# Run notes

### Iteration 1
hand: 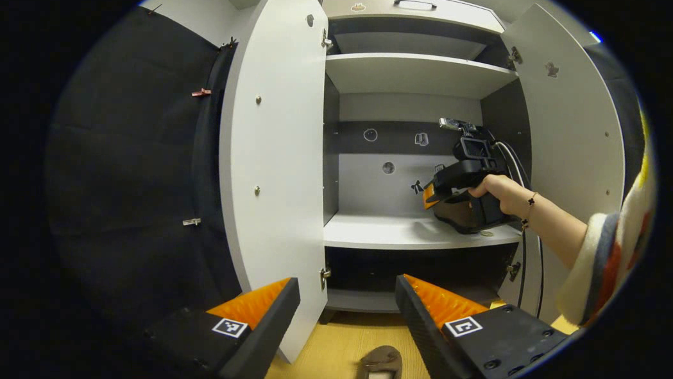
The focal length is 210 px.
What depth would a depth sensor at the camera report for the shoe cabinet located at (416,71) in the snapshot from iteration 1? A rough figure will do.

The shoe cabinet located at (416,71) in the snapshot from iteration 1 sits about 414 mm away.

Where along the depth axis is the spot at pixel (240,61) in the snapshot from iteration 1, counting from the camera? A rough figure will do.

Maybe 142 mm.


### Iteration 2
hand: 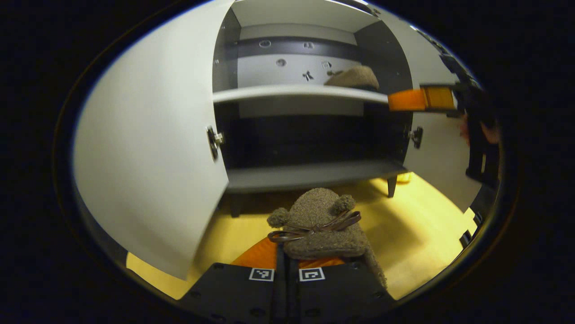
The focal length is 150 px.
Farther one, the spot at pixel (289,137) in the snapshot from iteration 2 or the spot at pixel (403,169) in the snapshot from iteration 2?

The more distant is the spot at pixel (289,137) in the snapshot from iteration 2.


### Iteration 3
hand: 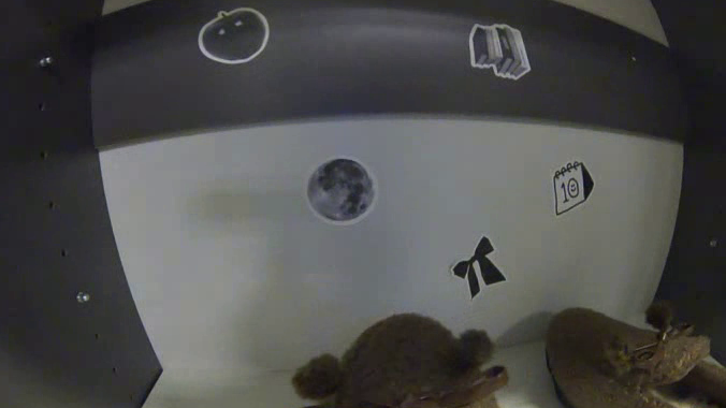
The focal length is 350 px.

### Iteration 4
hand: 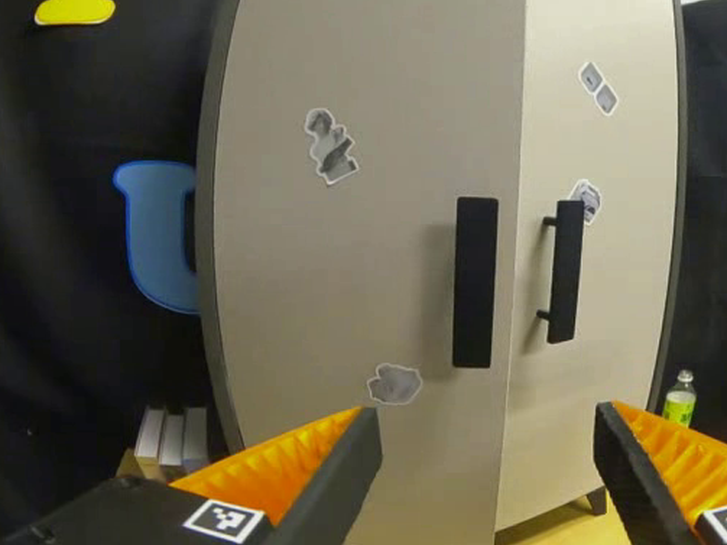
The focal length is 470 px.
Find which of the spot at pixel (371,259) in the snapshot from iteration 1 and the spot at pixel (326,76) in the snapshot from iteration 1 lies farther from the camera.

The farther one is the spot at pixel (371,259) in the snapshot from iteration 1.

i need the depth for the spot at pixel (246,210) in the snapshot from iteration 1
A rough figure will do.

Estimated at 180 mm.

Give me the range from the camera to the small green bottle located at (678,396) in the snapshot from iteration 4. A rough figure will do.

759 mm from the camera.

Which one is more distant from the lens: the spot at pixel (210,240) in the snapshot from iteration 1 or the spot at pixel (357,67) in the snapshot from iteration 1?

The spot at pixel (210,240) in the snapshot from iteration 1, I'd say.

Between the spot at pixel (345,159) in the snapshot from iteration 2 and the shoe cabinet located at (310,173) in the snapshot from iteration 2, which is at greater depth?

The spot at pixel (345,159) in the snapshot from iteration 2, I'd say.

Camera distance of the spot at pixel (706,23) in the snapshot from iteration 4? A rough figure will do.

The spot at pixel (706,23) in the snapshot from iteration 4 sits about 881 mm away.

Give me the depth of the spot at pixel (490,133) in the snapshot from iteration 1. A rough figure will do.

481 mm or so.

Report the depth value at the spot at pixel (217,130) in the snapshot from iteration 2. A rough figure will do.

Close to 233 mm.

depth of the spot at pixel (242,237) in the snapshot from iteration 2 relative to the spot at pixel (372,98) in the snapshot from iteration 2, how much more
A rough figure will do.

I'd say 53 mm.

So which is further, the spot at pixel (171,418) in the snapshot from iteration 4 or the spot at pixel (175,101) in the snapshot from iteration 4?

I'd go with the spot at pixel (175,101) in the snapshot from iteration 4.

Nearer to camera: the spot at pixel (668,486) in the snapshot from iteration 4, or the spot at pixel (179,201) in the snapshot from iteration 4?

Pretty sure it's the spot at pixel (668,486) in the snapshot from iteration 4.

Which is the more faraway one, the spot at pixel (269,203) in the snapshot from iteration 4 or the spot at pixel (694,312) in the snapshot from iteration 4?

Probably the spot at pixel (694,312) in the snapshot from iteration 4.

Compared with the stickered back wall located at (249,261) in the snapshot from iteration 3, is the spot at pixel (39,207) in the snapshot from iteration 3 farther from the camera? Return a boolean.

false

